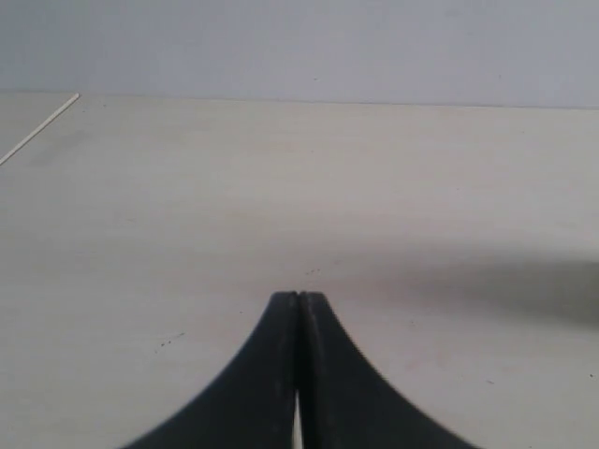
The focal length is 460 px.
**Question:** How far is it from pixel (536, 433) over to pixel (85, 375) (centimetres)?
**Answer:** Roughly 27.9 centimeters

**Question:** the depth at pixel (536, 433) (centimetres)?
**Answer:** Roughly 26.9 centimeters

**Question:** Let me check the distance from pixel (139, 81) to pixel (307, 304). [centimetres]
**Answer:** Roughly 65.1 centimeters

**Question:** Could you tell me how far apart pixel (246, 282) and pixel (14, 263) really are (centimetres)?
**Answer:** Roughly 19.8 centimeters

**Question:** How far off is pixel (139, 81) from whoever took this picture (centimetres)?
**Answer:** Roughly 68.0 centimeters

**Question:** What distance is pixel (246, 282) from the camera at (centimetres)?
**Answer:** Roughly 37.1 centimeters

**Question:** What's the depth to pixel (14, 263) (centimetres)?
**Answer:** Roughly 39.1 centimeters

